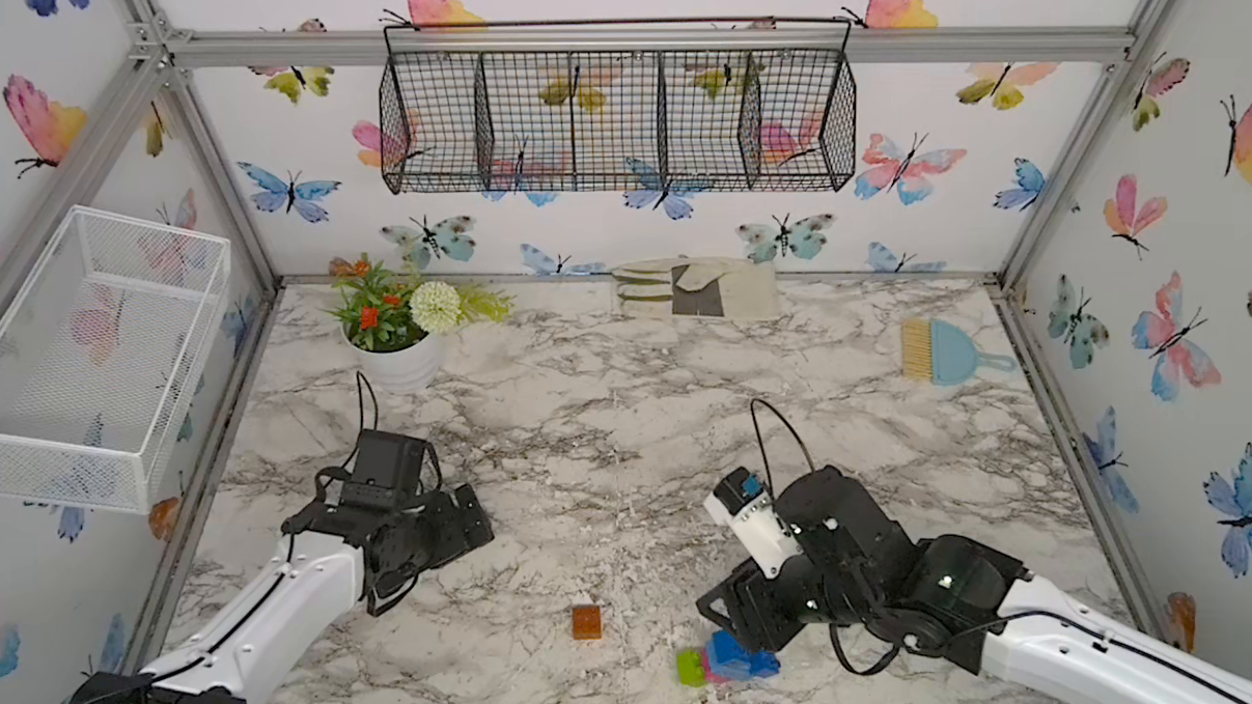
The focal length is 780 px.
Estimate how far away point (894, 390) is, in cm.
110.4
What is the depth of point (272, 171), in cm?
112.1
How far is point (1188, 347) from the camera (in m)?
0.90
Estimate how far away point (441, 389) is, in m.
1.10
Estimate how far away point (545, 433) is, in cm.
105.1
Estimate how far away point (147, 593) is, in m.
0.96
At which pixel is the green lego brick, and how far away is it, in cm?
(690, 669), 83.5 cm
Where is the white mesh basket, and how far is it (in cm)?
(102, 345), 89.4 cm
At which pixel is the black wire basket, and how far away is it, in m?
(518, 104), 0.992 m
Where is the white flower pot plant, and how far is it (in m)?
(392, 321), 0.987 m
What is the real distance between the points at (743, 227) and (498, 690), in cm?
74.6
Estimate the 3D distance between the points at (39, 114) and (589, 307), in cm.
71.1
